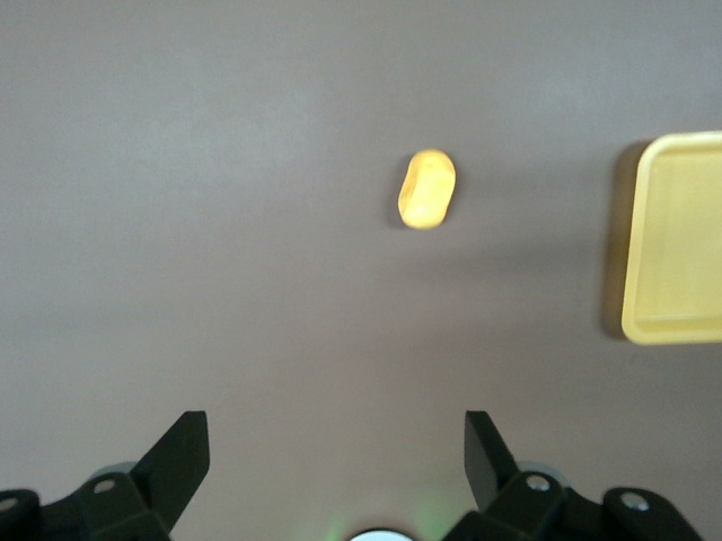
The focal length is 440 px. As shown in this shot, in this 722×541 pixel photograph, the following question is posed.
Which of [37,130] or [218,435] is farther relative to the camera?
[218,435]

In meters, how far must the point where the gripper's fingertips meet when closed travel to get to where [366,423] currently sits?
0.492

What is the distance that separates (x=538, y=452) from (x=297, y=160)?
20.86 inches

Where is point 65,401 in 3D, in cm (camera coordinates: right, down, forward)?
(-44.6, 18.9, 64.7)

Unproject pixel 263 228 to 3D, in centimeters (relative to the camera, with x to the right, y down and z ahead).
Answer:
(-13.2, -6.1, 56.9)

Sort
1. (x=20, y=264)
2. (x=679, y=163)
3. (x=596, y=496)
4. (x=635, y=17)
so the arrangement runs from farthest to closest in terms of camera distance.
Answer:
(x=596, y=496) → (x=20, y=264) → (x=679, y=163) → (x=635, y=17)

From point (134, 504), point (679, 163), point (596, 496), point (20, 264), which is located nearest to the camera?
point (134, 504)

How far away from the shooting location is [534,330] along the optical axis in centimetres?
58.6

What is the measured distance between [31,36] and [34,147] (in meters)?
0.129

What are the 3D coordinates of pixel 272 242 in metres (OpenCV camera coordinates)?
(-0.121, -0.043, 0.573)

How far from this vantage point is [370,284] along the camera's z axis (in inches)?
22.89

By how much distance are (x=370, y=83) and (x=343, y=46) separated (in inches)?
2.05

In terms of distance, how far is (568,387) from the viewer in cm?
60.3

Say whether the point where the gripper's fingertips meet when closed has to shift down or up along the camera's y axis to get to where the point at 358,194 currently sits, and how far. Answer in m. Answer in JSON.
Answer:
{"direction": "up", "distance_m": 0.165}

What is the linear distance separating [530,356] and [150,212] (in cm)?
54.4

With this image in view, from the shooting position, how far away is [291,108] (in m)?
0.531

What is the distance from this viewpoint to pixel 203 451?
15.0 centimetres

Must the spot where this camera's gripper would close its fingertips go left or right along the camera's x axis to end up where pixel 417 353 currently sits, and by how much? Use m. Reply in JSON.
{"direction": "right", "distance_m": 0.084}

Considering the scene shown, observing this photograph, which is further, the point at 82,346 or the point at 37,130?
the point at 82,346

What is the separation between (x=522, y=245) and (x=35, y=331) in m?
0.688

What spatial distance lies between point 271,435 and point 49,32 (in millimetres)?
594

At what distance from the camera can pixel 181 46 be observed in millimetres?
518

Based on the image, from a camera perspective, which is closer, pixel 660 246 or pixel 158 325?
pixel 660 246

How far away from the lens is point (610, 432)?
2.022 ft

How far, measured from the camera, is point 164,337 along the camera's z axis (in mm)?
613

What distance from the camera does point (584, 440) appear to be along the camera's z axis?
621 mm

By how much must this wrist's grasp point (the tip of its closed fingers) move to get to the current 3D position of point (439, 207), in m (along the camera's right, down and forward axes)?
(0.098, -0.142, 0.351)
